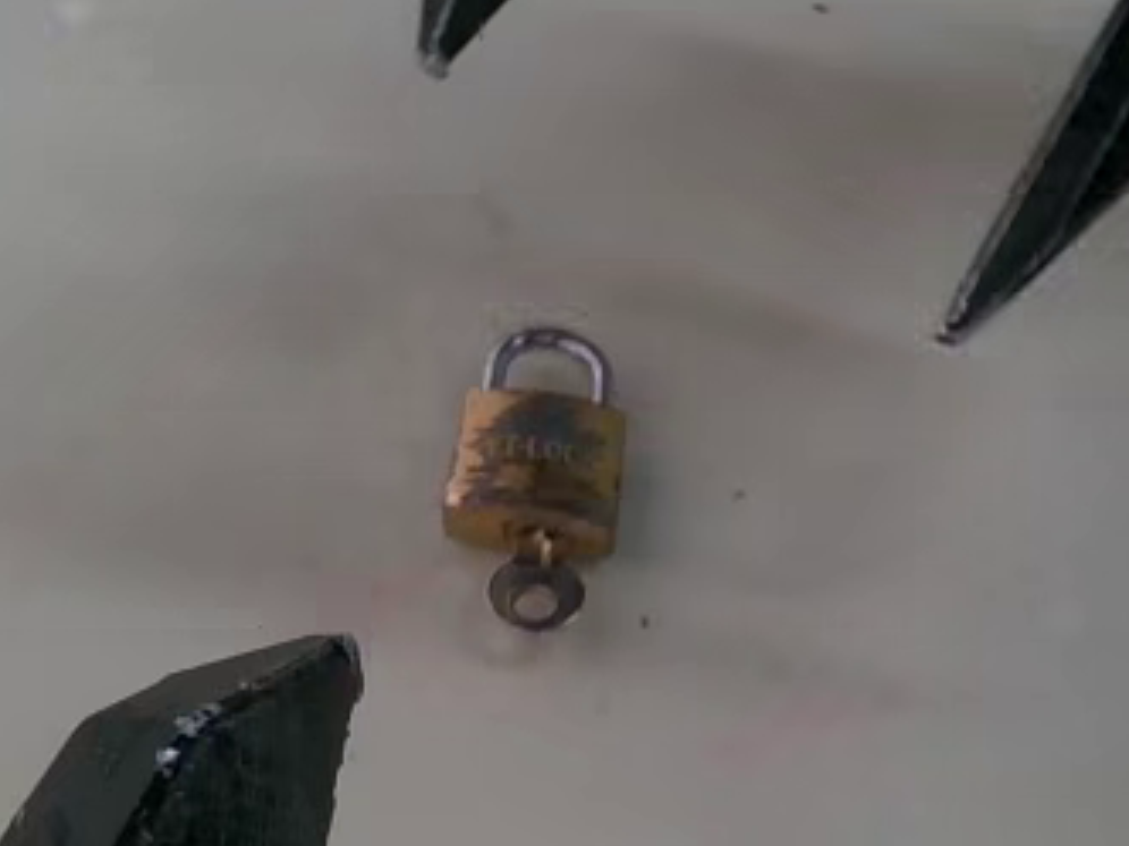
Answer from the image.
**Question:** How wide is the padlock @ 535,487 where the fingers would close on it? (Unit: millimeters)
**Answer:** Around 22 mm across.

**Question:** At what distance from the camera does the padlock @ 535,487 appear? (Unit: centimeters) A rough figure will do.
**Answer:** Maybe 18 cm.

